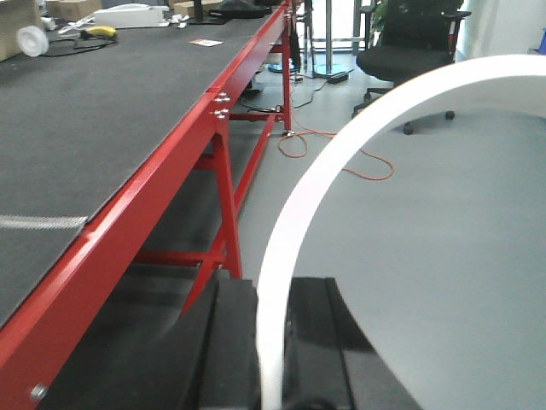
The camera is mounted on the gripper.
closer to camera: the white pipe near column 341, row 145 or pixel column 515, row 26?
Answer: The white pipe near column 341, row 145.
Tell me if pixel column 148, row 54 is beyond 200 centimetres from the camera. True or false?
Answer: False.
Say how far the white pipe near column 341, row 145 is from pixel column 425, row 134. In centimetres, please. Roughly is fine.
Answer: 268 centimetres.
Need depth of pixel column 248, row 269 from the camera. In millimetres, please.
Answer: 1673 millimetres.
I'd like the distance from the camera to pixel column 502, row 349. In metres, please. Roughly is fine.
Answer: 1.31 metres.
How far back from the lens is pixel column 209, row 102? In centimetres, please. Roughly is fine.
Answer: 111 centimetres.
